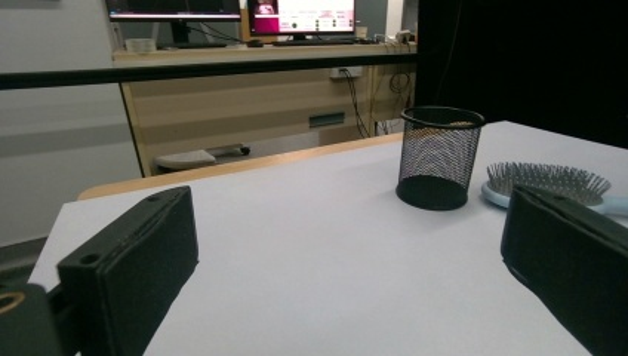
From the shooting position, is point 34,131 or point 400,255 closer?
point 400,255

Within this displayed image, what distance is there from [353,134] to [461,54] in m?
0.663

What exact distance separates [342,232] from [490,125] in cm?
51.3

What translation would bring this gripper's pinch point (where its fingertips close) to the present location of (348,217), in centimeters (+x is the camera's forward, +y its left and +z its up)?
(23.4, -2.7, -3.5)

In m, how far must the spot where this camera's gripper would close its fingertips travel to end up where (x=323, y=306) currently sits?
0.148

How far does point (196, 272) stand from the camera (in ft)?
0.883

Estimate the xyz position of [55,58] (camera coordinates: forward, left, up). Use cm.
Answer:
(109.1, 88.8, 40.8)

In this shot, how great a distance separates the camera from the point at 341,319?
0.223m

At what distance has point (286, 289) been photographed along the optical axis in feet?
0.818

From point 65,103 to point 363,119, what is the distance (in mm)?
1342

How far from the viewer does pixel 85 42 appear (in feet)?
3.650

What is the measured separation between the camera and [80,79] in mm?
905

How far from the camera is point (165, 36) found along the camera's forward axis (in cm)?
186.3

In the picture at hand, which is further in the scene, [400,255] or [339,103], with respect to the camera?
[339,103]

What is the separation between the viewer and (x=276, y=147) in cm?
223.5

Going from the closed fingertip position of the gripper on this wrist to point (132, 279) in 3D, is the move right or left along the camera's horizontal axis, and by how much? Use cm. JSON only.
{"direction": "left", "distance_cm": 4.5}

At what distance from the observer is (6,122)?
110.1 centimetres

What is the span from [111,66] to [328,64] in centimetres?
80.0

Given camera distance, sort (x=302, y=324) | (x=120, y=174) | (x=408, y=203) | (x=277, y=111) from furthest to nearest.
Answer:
(x=277, y=111)
(x=120, y=174)
(x=408, y=203)
(x=302, y=324)

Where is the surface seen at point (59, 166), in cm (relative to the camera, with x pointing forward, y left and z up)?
(120.9, 96.7, 4.2)

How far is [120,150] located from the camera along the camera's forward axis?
4.208 feet

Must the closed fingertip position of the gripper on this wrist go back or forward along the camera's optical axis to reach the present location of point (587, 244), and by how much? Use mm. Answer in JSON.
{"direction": "back", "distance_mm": 48}

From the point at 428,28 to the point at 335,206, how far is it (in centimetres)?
136.4

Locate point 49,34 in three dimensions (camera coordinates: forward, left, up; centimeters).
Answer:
(106.3, 88.3, 47.6)

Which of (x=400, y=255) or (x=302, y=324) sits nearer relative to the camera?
(x=302, y=324)

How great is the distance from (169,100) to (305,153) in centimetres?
98.6

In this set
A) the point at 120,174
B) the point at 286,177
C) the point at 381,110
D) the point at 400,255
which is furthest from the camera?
the point at 381,110
